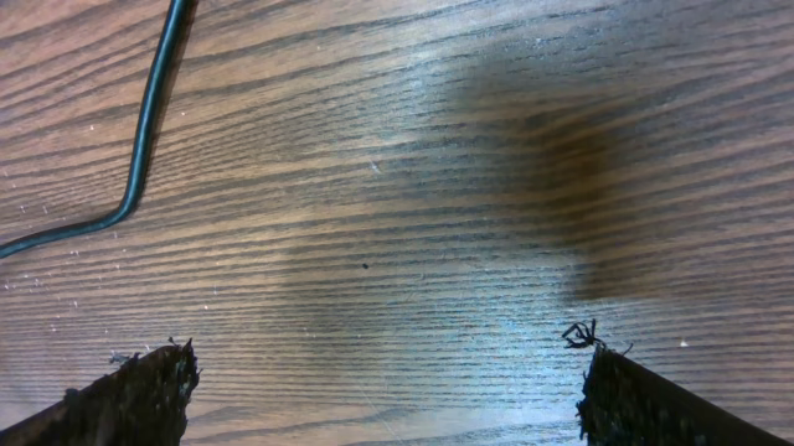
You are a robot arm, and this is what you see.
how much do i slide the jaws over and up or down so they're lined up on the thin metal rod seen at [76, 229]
5.0in to the left, 0.1in up.
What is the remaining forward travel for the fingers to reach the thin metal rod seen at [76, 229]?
~2.8in.
